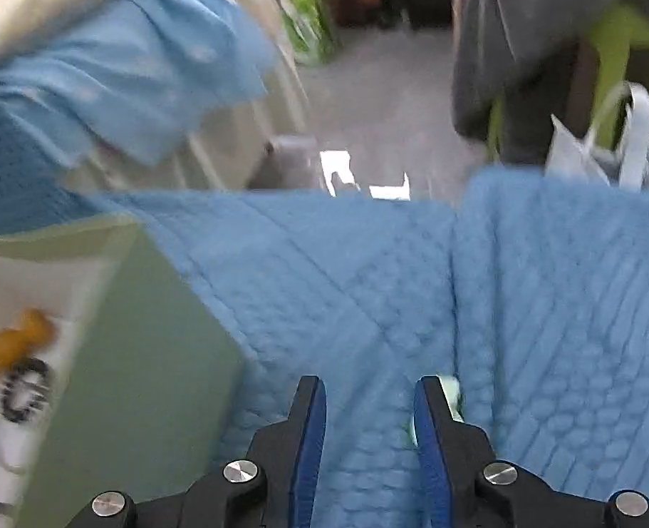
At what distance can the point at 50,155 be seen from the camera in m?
0.355

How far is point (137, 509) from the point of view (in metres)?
0.070

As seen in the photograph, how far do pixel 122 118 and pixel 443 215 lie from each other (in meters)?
0.377

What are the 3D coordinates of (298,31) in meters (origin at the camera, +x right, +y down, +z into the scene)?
(-0.096, -0.729, 1.242)

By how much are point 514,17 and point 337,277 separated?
521 millimetres

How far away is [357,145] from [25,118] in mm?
803

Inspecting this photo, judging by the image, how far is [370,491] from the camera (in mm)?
172

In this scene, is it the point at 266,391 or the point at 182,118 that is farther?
the point at 182,118

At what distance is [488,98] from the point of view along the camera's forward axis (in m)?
0.711

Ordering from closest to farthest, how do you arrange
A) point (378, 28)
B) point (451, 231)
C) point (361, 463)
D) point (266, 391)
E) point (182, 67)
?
1. point (361, 463)
2. point (266, 391)
3. point (451, 231)
4. point (182, 67)
5. point (378, 28)

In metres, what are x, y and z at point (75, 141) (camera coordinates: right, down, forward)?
(-0.265, -0.129, 0.396)

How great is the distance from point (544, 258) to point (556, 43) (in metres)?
0.443

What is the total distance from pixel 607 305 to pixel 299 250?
0.607 ft

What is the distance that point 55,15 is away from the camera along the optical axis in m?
0.342

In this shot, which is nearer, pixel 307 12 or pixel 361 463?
pixel 361 463

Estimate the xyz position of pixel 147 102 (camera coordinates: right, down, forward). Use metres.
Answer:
(-0.215, -0.193, 0.470)

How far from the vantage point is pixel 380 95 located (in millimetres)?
1148

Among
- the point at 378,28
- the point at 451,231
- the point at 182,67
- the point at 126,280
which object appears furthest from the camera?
the point at 378,28

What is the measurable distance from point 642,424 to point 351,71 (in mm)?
1303

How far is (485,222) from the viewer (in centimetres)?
24.3

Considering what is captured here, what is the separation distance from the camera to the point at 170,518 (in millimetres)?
69

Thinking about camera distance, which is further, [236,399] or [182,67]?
[182,67]

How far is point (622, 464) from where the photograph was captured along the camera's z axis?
0.150m
